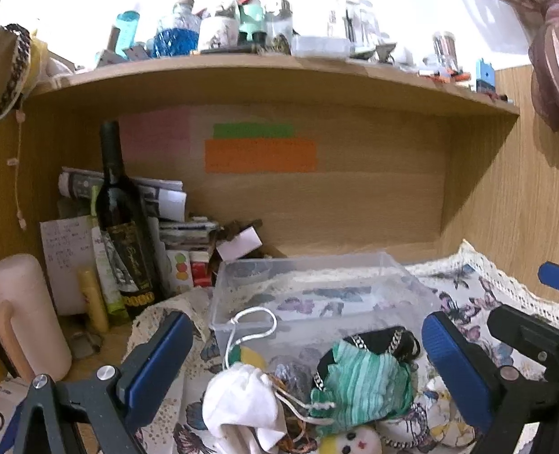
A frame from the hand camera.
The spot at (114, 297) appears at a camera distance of 35.6 cm.
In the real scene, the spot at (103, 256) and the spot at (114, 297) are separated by 6.5 cm, point to point.
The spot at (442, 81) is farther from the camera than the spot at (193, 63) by 4.0 cm.
